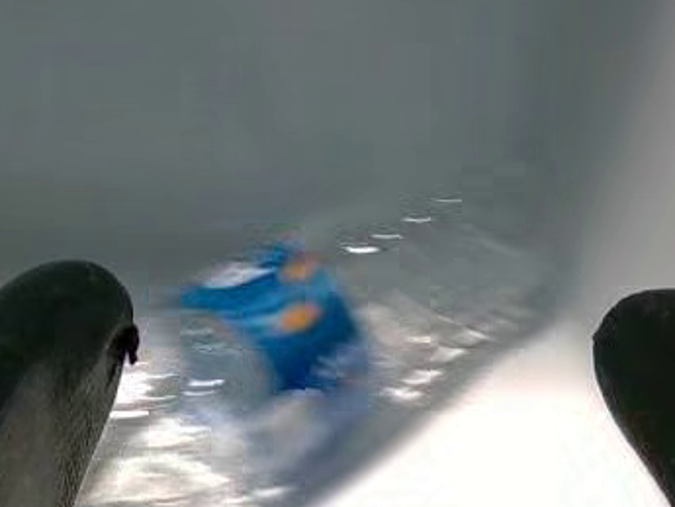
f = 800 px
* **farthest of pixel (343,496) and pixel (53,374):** pixel (343,496)
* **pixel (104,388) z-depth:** 9.5 cm
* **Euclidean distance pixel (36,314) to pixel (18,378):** 1.1 cm
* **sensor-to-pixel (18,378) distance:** 7.1 cm
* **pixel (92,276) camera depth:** 9.4 cm
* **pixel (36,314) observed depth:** 8.1 cm
